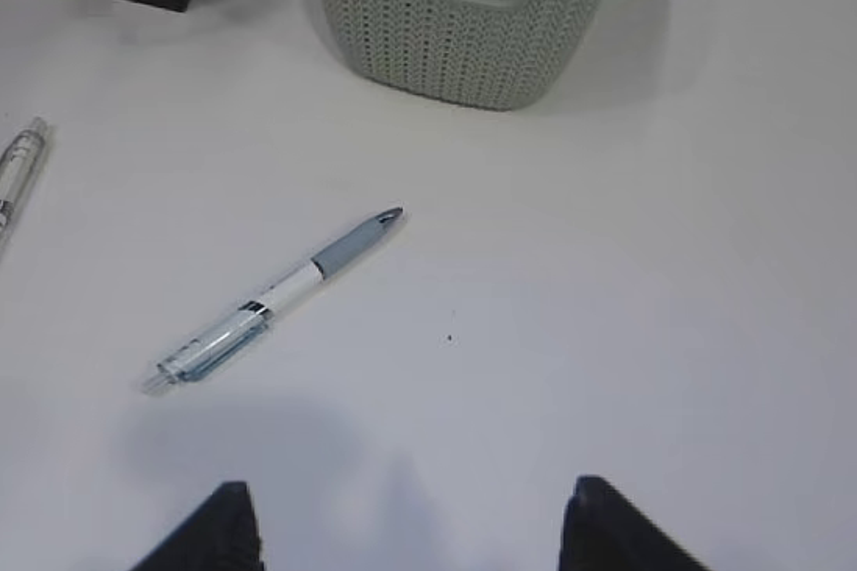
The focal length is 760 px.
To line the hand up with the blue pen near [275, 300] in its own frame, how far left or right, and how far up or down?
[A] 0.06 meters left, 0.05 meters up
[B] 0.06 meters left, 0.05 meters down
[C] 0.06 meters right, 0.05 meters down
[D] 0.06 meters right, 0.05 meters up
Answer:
B
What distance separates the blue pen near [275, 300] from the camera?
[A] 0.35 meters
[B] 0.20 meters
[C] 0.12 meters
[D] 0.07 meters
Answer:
A
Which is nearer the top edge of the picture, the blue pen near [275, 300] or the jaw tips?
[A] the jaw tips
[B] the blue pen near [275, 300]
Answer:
B
